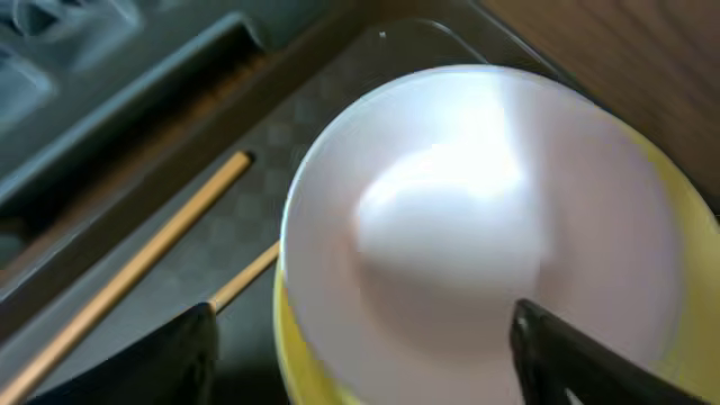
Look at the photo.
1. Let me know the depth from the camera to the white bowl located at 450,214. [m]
0.168 m
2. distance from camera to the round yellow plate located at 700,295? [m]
0.148 m
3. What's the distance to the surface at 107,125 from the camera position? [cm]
16.0 cm
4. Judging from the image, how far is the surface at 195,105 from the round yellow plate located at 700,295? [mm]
243 mm
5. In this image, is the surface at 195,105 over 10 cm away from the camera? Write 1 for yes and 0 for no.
1
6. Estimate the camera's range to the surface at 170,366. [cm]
7.6 cm
